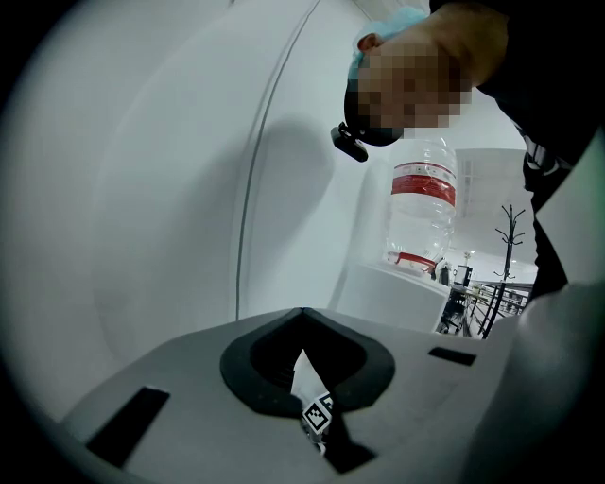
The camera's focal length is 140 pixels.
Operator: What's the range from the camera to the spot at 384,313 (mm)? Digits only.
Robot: 325
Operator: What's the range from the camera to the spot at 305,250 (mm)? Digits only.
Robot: 342
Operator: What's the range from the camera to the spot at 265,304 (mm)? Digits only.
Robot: 304
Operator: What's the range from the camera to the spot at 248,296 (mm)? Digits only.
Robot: 277
